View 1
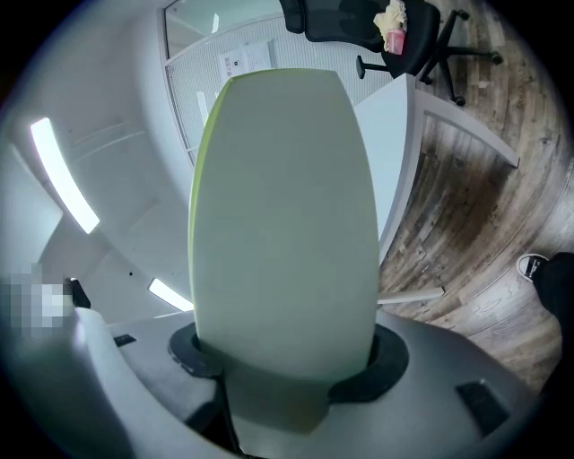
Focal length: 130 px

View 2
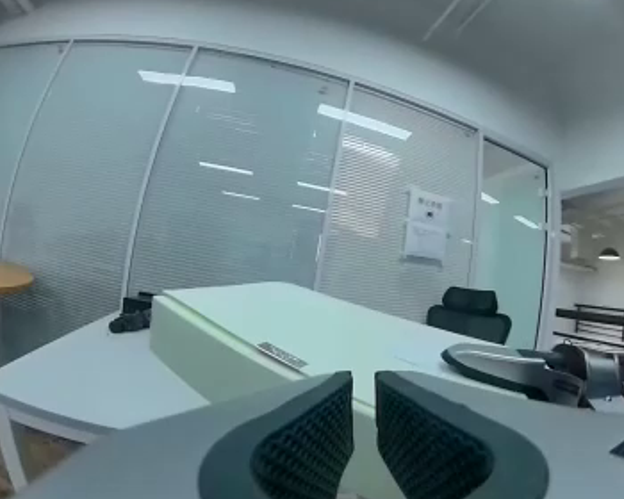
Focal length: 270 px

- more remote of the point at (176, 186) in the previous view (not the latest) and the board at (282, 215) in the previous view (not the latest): The point at (176, 186) in the previous view (not the latest)
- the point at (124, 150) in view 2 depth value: 1400 millimetres
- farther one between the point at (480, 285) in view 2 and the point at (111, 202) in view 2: The point at (480, 285) in view 2
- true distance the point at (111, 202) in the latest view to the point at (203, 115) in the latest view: 726 millimetres
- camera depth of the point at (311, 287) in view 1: 72 millimetres
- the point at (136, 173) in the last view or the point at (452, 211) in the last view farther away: The point at (452, 211) in the last view
